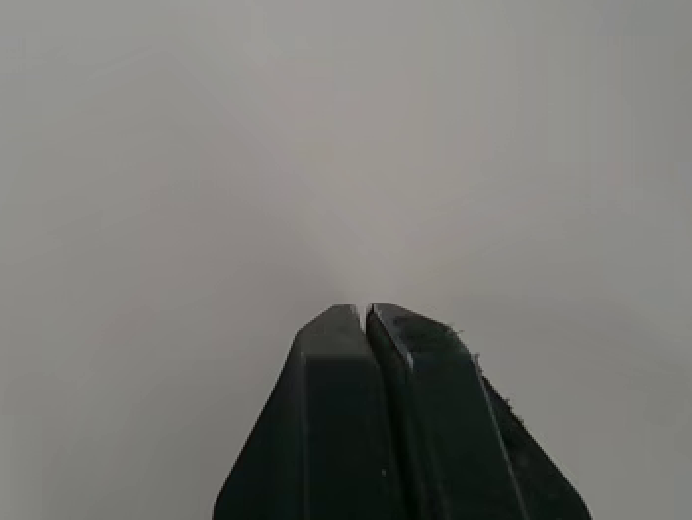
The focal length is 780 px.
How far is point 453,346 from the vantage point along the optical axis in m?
0.075

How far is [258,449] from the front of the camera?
0.221 ft

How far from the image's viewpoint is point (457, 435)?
65 millimetres

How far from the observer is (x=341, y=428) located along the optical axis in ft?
0.216

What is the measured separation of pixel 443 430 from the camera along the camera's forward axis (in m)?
0.065

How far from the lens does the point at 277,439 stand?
0.218ft

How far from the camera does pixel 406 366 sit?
72 mm

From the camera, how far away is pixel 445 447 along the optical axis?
64 millimetres

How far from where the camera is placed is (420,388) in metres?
0.069
